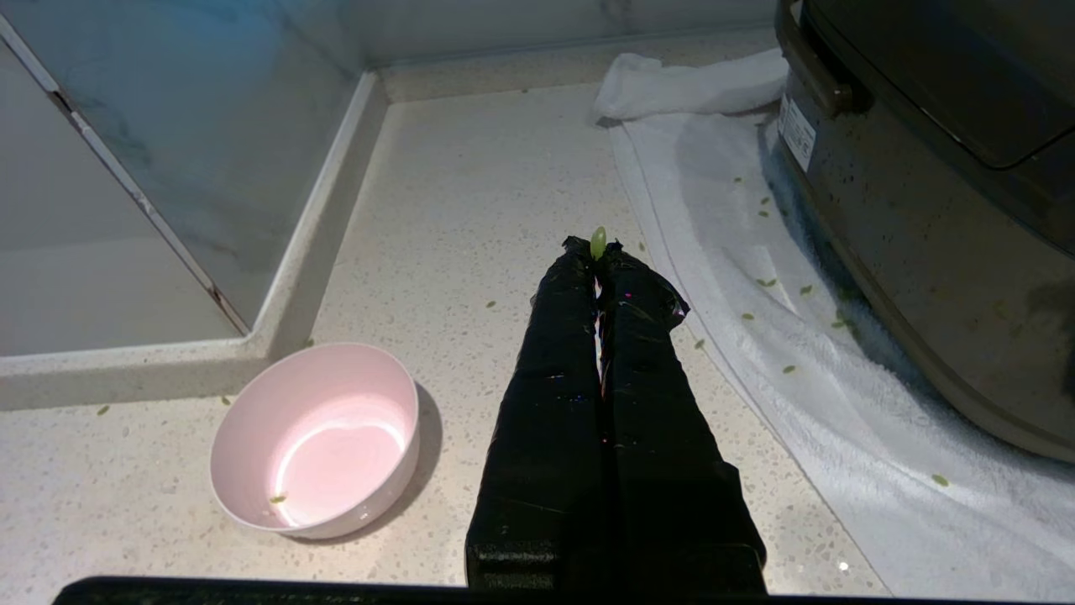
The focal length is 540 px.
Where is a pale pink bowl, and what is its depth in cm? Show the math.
Pixel: (315, 446)
Endpoints: (314, 347), (314, 538)
Size in pixels = 538 − 347 = 191 px
True size ≈ 11.7 cm
Depth = focal length × true size / size in pixels = 540 × 11.7 / 191 = 33.1 cm
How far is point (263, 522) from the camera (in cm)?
29.8
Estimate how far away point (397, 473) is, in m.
0.30
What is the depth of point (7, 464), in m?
0.36
